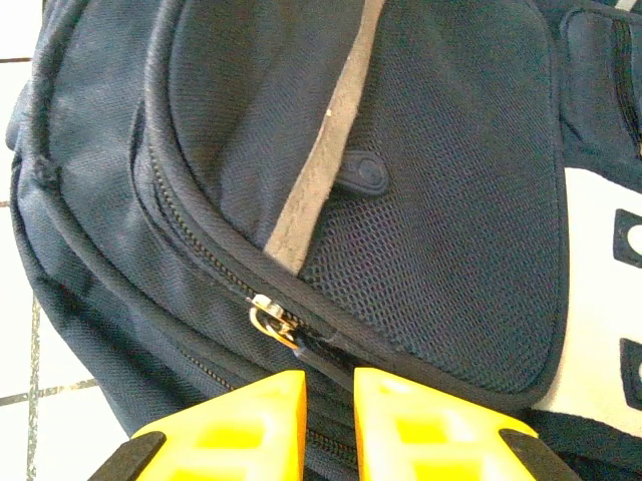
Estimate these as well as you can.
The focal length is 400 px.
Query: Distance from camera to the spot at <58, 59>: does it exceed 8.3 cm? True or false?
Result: true
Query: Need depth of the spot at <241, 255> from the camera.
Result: Close to 9.4 cm.
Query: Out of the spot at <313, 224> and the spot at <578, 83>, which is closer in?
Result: The spot at <313, 224> is closer.
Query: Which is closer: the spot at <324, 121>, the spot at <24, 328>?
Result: The nearer one is the spot at <324, 121>.
